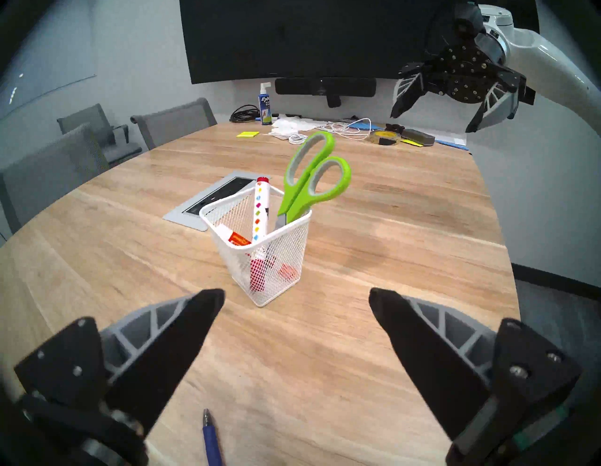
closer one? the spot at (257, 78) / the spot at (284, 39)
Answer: spot at (284, 39)
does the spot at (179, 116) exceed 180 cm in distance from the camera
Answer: No.
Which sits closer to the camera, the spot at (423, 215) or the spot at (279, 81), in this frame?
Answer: spot at (423, 215)
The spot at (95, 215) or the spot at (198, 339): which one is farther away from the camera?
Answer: spot at (95, 215)
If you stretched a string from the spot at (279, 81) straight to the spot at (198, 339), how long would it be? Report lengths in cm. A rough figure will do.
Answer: 118
